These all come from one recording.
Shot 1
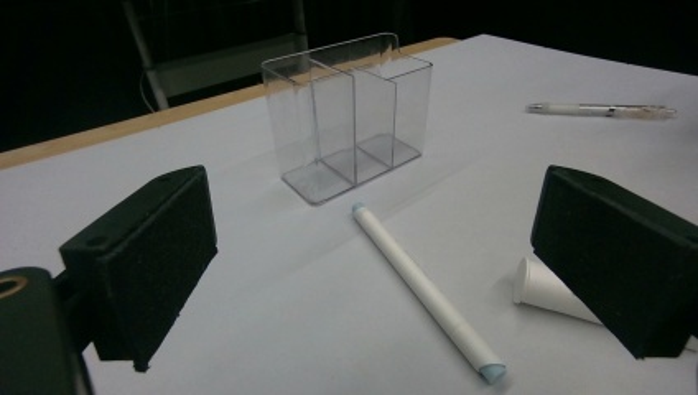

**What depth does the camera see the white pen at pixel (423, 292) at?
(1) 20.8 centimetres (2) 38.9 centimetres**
(1) 20.8 centimetres

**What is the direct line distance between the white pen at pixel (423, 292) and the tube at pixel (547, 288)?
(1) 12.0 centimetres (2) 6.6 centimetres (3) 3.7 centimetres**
(2) 6.6 centimetres

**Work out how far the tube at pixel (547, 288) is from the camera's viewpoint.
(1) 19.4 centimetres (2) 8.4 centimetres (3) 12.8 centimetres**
(1) 19.4 centimetres

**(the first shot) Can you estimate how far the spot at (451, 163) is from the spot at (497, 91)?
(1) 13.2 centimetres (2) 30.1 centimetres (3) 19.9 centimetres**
(3) 19.9 centimetres

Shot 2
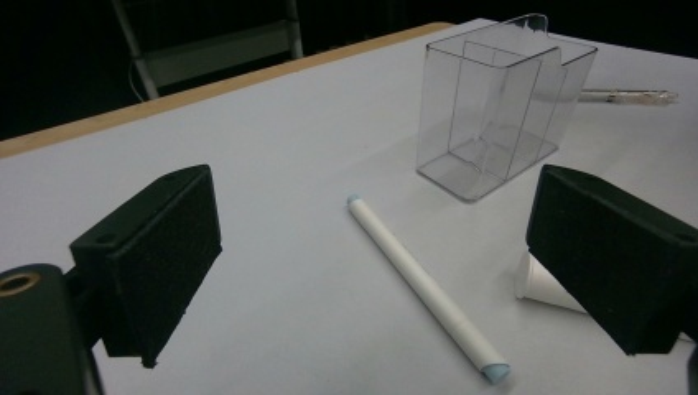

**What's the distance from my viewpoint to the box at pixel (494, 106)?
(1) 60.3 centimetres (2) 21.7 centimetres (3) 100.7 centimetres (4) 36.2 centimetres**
(2) 21.7 centimetres

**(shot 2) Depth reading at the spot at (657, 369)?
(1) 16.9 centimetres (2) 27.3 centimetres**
(1) 16.9 centimetres

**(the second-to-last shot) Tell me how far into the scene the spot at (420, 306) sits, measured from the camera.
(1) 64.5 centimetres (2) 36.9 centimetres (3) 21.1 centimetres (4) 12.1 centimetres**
(3) 21.1 centimetres

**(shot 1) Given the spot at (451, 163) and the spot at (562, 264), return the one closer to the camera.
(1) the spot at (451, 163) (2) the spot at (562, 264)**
(2) the spot at (562, 264)

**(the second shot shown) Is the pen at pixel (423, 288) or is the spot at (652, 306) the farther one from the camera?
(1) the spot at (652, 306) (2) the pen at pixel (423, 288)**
(2) the pen at pixel (423, 288)

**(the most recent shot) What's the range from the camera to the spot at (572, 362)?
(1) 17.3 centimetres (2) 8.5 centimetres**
(1) 17.3 centimetres

